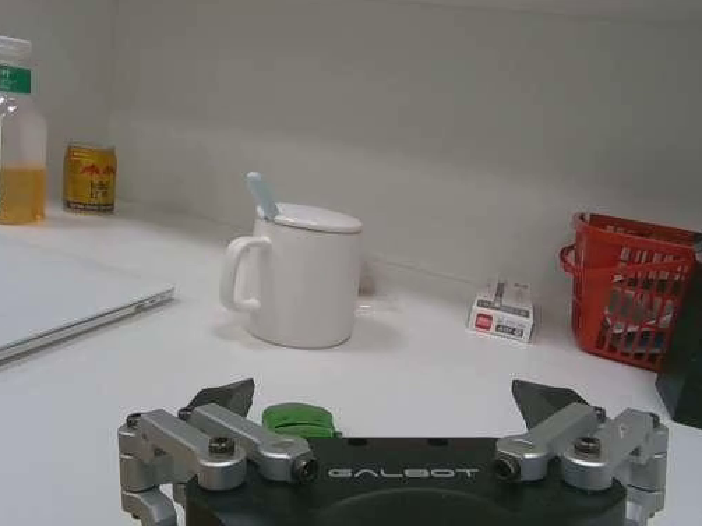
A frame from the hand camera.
1. What's the distance from my viewpoint to the laptop seen at column 16, row 310? Use cm. Leave out the unit.
36.4
2. What's the distance from my viewpoint to the point at column 73, row 41? Use cm. Leave out the unit.
76.8
3. What's the distance from my viewpoint to the point at column 226, row 156? Use cm. Leave out the unit.
79.3
4. What's the distance from my viewpoint to the point at column 339, row 7? Use cm. Leave out the unit.
69.3
5. What's the distance from my viewpoint to the green toy seen at column 302, row 417? Use cm. Leave out the unit.
28.0
6. What's the distance from my viewpoint to the point at column 416, row 424? Use cm. Leave out the unit.
32.7
7. Please tell me the depth of the point at column 2, row 348 as seen from the camera. Use cm. Leave out the unit.
31.5
